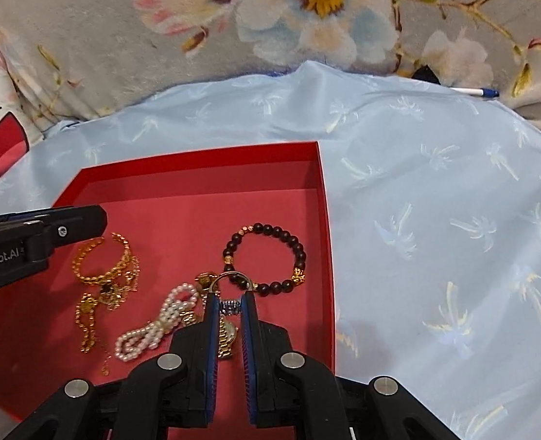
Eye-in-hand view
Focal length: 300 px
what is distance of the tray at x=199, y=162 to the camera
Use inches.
10.2 in

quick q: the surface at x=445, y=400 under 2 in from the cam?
no

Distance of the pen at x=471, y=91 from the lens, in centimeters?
35.8 cm

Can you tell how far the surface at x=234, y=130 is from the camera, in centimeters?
34.0 cm

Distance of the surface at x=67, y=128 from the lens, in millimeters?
497 mm

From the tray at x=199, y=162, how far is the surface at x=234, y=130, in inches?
3.9 in

